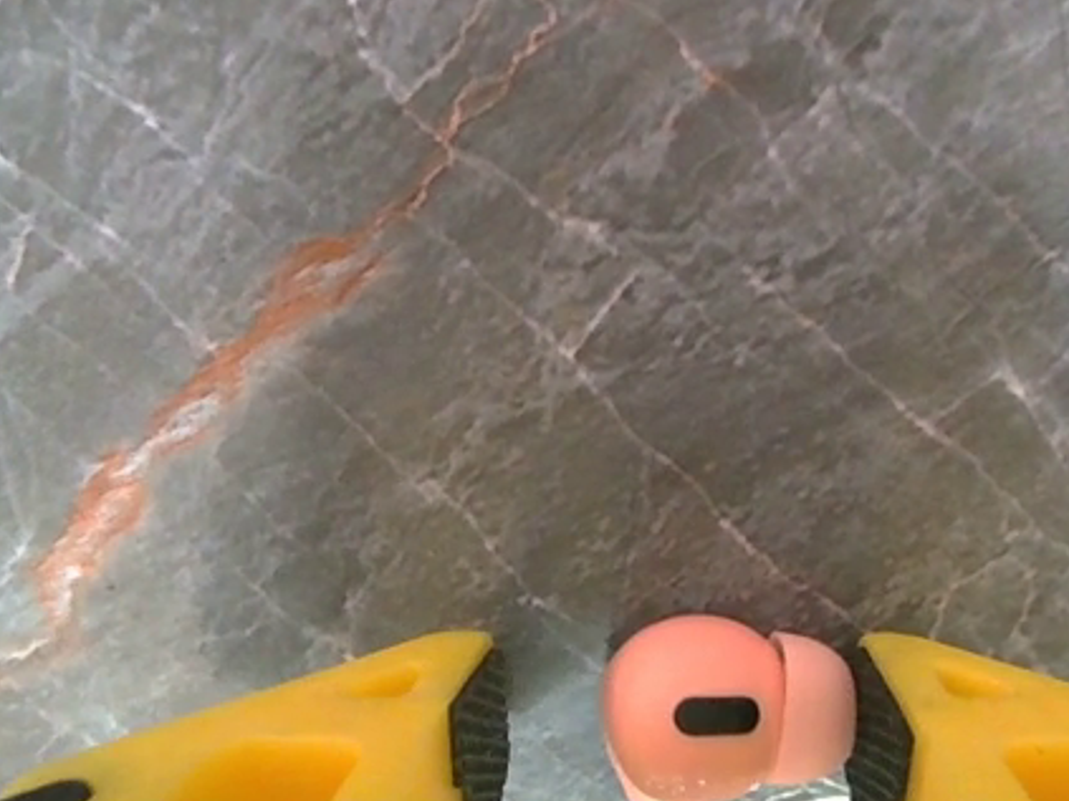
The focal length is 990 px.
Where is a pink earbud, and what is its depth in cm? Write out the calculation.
Position in the image: (718, 711)
Edges: (619, 779), (850, 676)
Size in the image = √((850 − 619)² + (779 − 676)²) = 253 px
Real size ≈ 2.2 cm
Distance = focal length × real size ÷ size in the image = 990 × 2.2 ÷ 253 = 8.6 cm
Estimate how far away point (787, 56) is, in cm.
7.2
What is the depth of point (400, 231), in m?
0.079
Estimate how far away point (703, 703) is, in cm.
8.0
